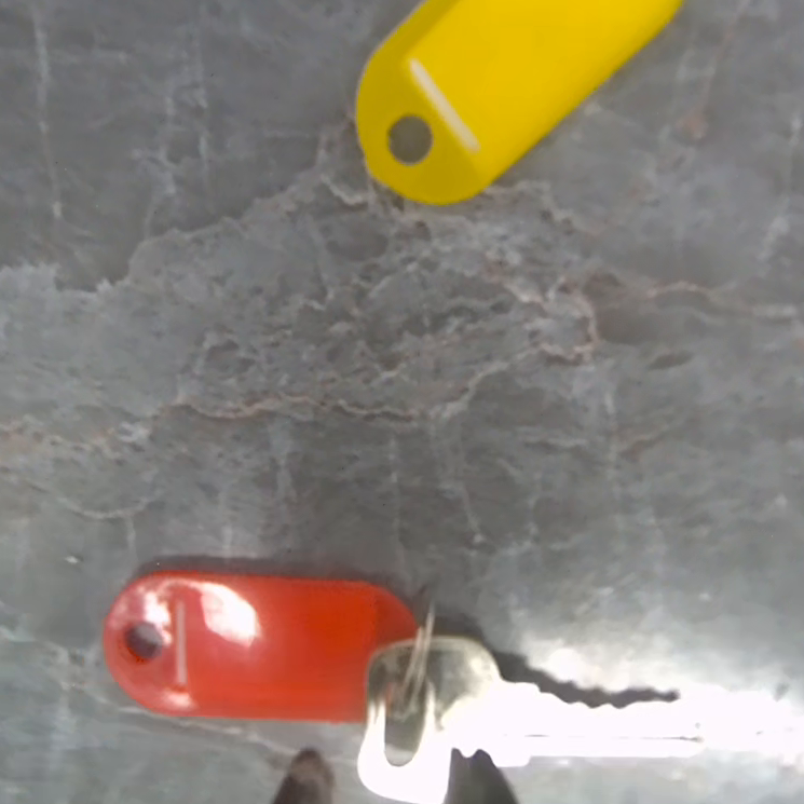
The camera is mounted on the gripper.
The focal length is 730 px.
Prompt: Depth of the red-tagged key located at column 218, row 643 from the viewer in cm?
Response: Around 11.1 cm.

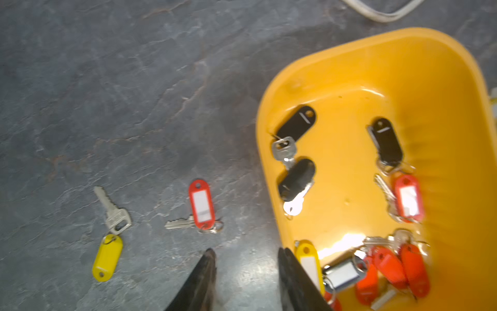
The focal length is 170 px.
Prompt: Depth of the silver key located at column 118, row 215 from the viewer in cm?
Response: Around 18.5 cm.

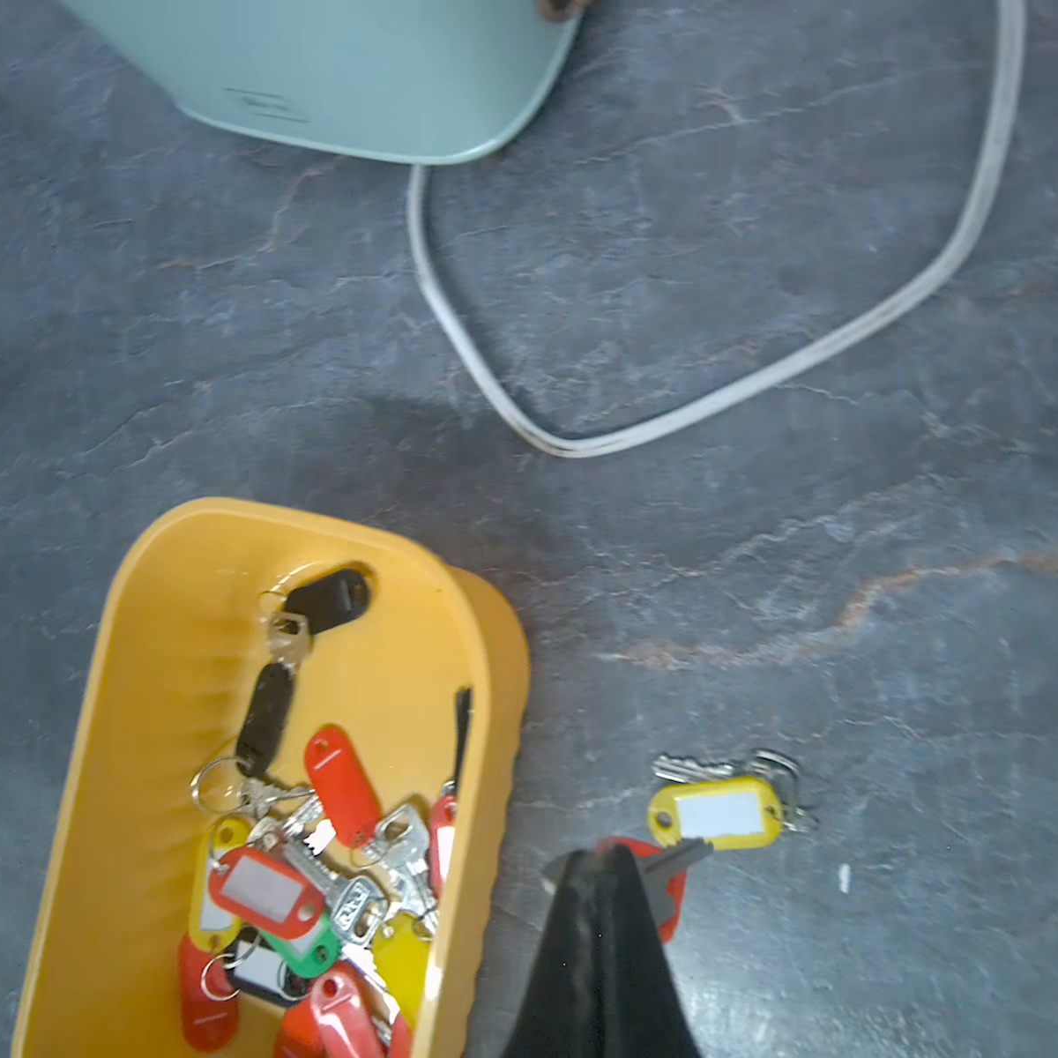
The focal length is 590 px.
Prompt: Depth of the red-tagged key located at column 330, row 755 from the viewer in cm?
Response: Around 26.0 cm.

